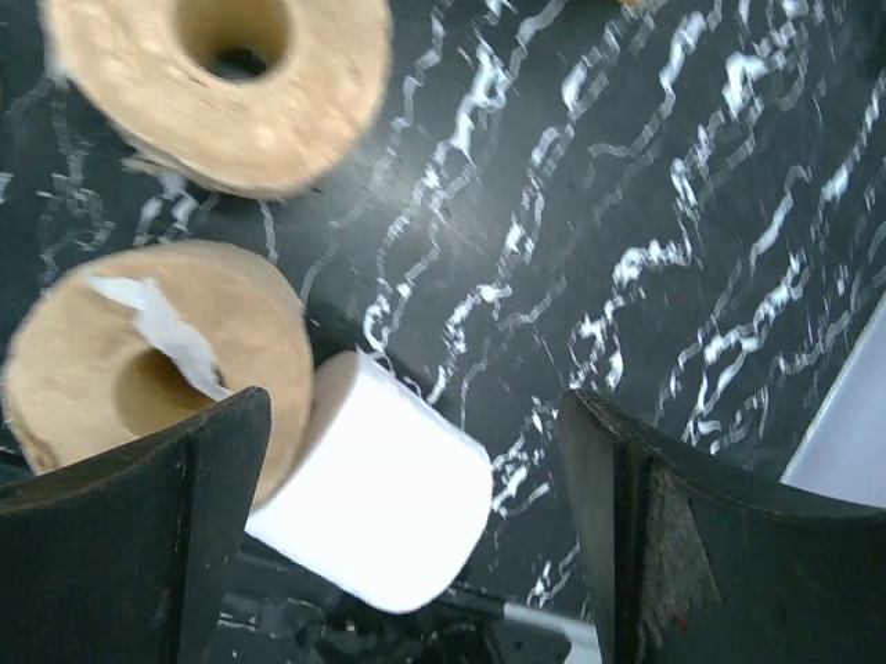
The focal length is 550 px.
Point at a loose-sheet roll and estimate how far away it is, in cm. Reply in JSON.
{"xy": [382, 511], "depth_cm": 25.3}
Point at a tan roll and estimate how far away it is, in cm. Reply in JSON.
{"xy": [87, 386], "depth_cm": 20.0}
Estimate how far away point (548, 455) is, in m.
0.397
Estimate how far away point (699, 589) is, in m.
0.072
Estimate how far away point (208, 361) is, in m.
0.208
